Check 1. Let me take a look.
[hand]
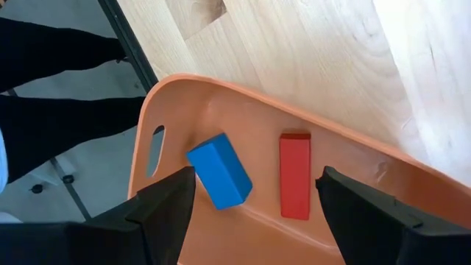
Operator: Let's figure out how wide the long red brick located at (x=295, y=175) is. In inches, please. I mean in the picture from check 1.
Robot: 1.0 inches
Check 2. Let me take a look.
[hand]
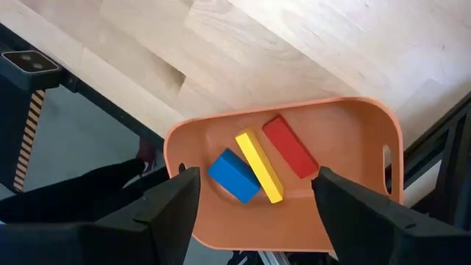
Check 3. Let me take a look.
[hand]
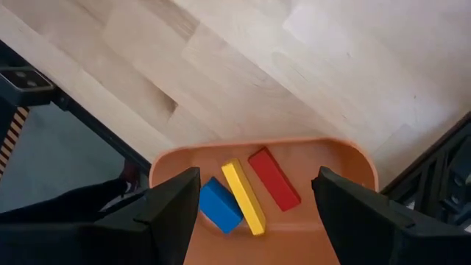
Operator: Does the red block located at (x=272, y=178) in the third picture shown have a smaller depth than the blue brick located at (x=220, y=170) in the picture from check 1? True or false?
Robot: false
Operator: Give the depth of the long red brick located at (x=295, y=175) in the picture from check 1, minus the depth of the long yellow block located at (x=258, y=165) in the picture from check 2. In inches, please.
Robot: -2.8 inches
